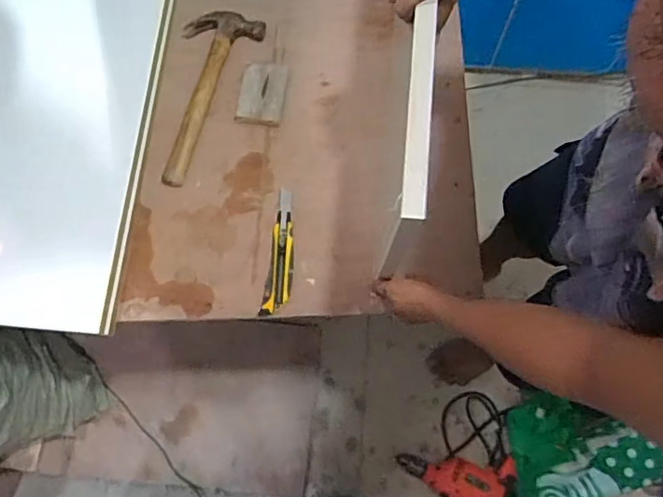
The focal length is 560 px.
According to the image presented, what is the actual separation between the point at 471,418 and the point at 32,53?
1.135m

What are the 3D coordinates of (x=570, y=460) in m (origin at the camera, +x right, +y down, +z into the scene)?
(0.519, 0.460, 1.225)

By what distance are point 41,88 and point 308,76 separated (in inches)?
17.15

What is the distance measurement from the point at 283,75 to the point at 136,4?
277 mm

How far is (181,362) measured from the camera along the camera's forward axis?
4.281ft

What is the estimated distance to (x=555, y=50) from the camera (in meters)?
1.395

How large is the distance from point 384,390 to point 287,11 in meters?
0.842

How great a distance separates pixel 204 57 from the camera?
989 mm

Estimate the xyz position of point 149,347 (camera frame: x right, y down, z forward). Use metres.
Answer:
(-0.421, 0.228, 1.304)

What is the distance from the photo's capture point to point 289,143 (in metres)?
0.929

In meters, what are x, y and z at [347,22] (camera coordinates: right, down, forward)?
(0.029, -0.398, 0.992)

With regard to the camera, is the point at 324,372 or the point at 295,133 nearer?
the point at 295,133

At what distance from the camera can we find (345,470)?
4.113ft

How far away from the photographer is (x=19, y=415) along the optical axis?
1142mm

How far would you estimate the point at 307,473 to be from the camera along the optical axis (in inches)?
49.42

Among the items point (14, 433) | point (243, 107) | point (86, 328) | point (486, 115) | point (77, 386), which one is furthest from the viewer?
point (486, 115)

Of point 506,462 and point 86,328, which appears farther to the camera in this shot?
point 506,462

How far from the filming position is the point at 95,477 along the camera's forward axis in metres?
1.259

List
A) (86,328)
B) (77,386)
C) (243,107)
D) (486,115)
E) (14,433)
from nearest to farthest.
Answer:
1. (86,328)
2. (243,107)
3. (14,433)
4. (77,386)
5. (486,115)

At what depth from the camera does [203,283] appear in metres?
0.881

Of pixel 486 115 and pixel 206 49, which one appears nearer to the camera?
pixel 206 49

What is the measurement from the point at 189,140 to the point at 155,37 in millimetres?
199

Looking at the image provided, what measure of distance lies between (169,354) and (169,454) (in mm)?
220
